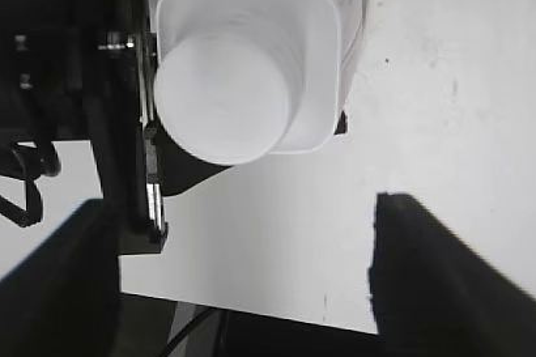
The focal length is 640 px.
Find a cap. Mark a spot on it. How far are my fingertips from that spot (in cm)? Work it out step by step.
Where the fingertips would meet: at (246, 244), depth ≈ 12.1 cm
Cap: at (221, 97), depth ≈ 16.8 cm
Ahead = object depth − fingertip depth = 16.8 − 12.1 = 4.7 cm
Right of the fingertips ≈ -0.7 cm
Down from the fingertips ≈ -2.9 cm
Straight-line distance = √(ahead² + right² + down²) = √(4.7² + (-0.7)² + (-2.9)²) = 5.6 cm
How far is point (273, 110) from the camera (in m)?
0.17
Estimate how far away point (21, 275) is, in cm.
9.0
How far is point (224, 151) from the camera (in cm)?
17.3
